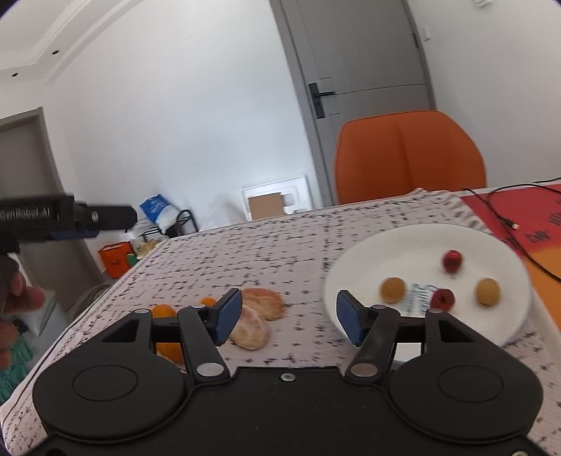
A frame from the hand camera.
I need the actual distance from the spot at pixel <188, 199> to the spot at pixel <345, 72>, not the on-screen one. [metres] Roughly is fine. Approx. 1.46 metres.
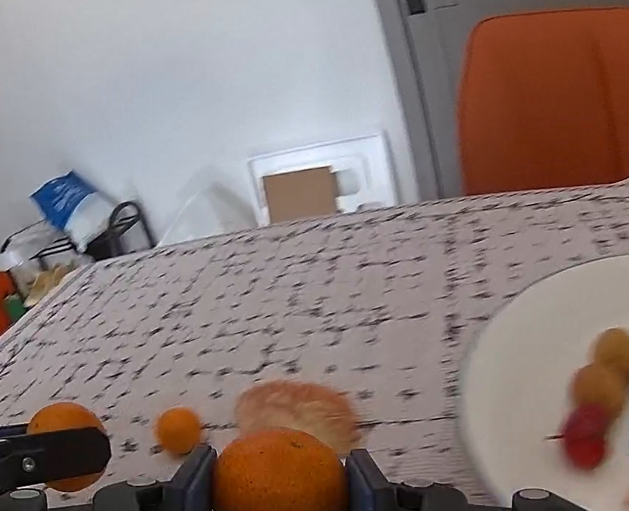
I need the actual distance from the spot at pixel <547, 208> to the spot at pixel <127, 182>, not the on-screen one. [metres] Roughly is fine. Approx. 1.78 metres.
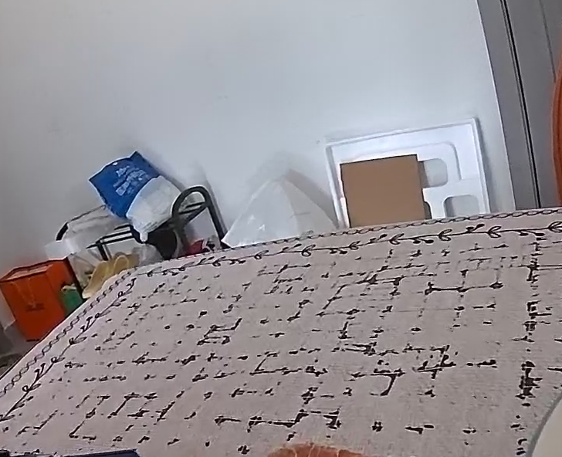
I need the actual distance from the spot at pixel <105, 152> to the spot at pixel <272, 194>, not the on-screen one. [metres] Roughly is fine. Approx. 0.79 metres.
